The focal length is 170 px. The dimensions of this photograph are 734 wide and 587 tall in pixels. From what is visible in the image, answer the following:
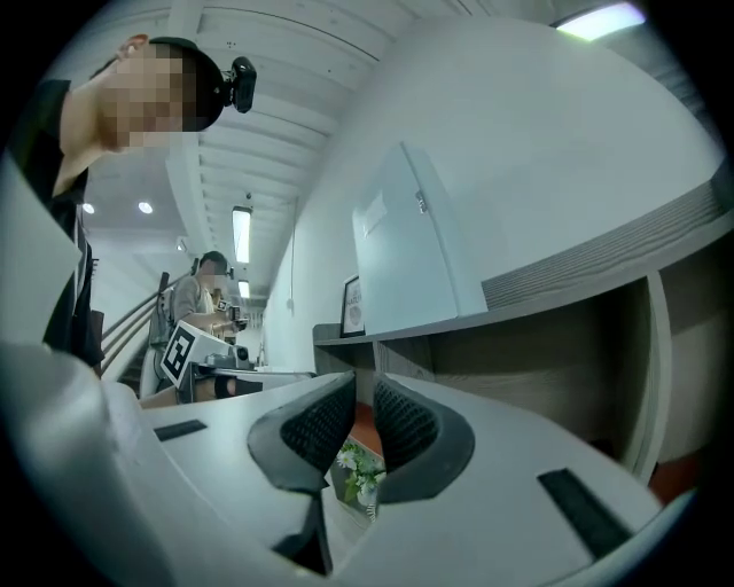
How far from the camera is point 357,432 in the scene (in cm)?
31.5

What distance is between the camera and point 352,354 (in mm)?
551

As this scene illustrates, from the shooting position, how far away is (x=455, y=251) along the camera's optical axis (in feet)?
0.650

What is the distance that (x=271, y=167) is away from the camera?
1.345 m

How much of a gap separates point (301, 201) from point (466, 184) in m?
1.678

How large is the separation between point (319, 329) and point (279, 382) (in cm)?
38.8

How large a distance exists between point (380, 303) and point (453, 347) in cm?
16.1

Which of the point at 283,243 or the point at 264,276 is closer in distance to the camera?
the point at 283,243

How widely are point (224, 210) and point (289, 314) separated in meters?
1.601

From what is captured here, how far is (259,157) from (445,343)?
197.4 centimetres

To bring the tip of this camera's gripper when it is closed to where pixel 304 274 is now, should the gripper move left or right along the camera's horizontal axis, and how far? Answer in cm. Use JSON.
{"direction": "left", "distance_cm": 43.8}

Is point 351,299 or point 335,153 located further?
point 335,153

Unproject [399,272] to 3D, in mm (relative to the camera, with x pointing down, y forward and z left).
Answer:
(-29, 262, -48)

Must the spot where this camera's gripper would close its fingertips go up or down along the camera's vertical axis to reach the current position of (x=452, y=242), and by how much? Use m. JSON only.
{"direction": "up", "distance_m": 0.114}

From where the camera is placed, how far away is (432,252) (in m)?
0.206

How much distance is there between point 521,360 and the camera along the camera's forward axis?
0.198 meters

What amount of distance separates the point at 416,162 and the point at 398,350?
31.6cm

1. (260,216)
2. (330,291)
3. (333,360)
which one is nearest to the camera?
(333,360)

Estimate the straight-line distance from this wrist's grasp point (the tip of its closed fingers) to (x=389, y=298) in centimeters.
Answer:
18.8

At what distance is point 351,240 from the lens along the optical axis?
25.65 inches

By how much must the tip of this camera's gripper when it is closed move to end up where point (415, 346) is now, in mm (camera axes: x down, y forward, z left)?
(51, 201, -95)

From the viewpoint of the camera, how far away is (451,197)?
30.6 centimetres

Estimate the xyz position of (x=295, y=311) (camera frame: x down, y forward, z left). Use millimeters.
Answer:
(165, 1333, 589)

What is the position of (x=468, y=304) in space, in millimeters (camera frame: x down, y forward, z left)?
(15, 177, -112)

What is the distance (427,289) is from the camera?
0.215 m

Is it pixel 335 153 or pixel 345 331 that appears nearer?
pixel 345 331

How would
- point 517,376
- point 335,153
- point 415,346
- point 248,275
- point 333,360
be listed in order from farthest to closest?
point 248,275
point 335,153
point 333,360
point 415,346
point 517,376
